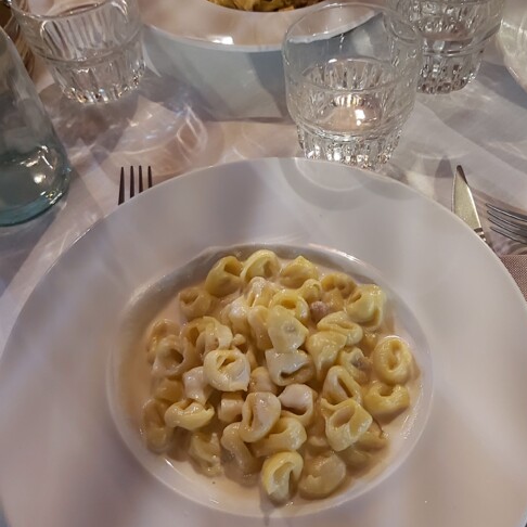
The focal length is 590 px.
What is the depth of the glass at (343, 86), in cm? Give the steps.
Endpoints: (361, 3), (362, 168)
Real span: about 11.5 cm
Span in pixels = sqrt((362 - 361)^2 + (168 - 3)^2) = 165 px
Depth = focal length * real span / span in pixels = 590 * 11.5 / 165 = 41.1 cm
